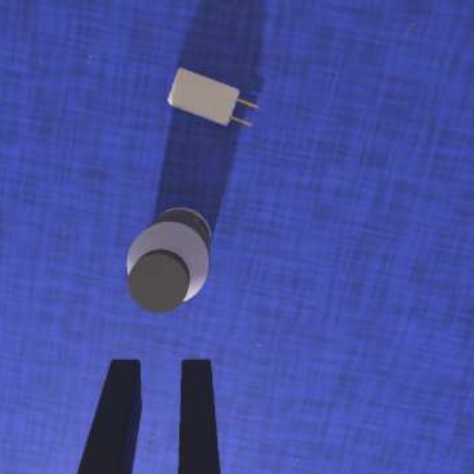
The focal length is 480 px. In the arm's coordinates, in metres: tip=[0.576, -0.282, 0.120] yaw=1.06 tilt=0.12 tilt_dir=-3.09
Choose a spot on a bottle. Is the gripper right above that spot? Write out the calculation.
Bottle: pixel (165, 266)
Where the gripper would land: (185, 293)
Offset right in the image ≈ -0.008 m
Offset up in the image ≈ 0.020 m
Image right, in the arm's axes = (cos(yaw), sin(yaw)) = (cos(1.06), sin(1.06)) = (0.489, 0.872)
Image up, in the arm's axes = (-sin(yaw), cos(yaw)) = (-0.872, 0.489)
Move = offset right × image right + offset up × image up = -0.008 × (0.489, 0.872) + 0.020 × (-0.872, 0.489) = (-0.021, 0.003) m
New position = tip + move = (0.576, -0.282) + (-0.021, 0.003) = (0.555, -0.279) m
Distance to move = √((-0.021)² + 0.003²) = 0.021 m
Lined up (within 0.02 m)? 0.021 ≥ 0.02, so no
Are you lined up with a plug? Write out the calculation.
Plug: pixel (205, 97)
Where the gripper would land: (185, 293)
Offset right in the image ≈ 0.007 m
Offset up in the image ≈ 0.112 m
Image right, in the arm's axes = (cos(yaw), sin(yaw)) = (cos(1.06), sin(1.06)) = (0.489, 0.872)
Image up, in the arm's axes = (-sin(yaw), cos(yaw)) = (-0.872, 0.489)
Move = offset right × image right + offset up × image up = 0.007 × (0.489, 0.872) + 0.112 × (-0.872, 0.489) = (-0.094, 0.061) m
New position = tip + move = (0.576, -0.282) + (-0.094, 0.061) = (0.482, -0.221) m
Distance to move = √((-0.094)² + 0.061²) = 0.112 m
Lined up (within 0.02 m)? 0.112 ≥ 0.02, so no
